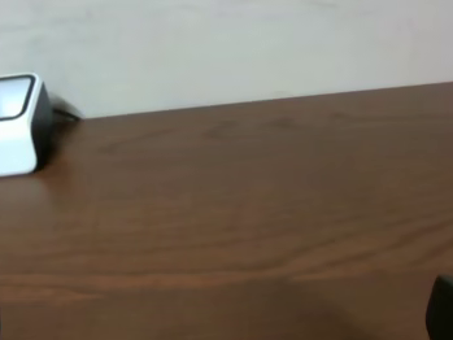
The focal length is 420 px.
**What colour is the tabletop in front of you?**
Dark brown

**Is the spot at (0, 127) sitting left or right of the fingertips? Tell me briefly.**
Looks like left.

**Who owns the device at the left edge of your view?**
Can't tell from the photo

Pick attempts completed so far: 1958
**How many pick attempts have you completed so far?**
I have completed 1958 pick attempts so far.

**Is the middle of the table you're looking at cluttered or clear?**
Clear

**How far is the spot at (0, 127) beyond where the jaws currently end, along the gripper axis? Tell me briefly.**
35.7 centimetres ahead.

